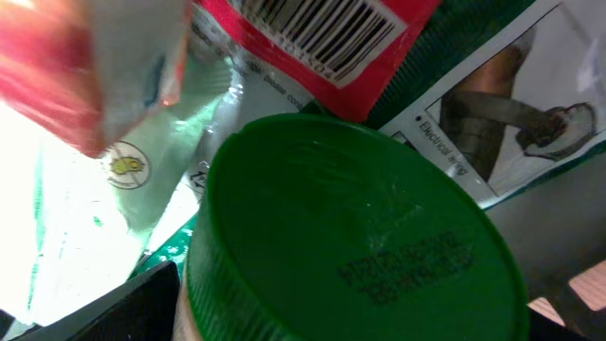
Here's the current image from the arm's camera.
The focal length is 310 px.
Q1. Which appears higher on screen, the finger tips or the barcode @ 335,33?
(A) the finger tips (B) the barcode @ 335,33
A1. B

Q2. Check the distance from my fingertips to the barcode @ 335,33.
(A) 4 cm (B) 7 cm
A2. B

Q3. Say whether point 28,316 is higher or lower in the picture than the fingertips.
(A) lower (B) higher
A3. A

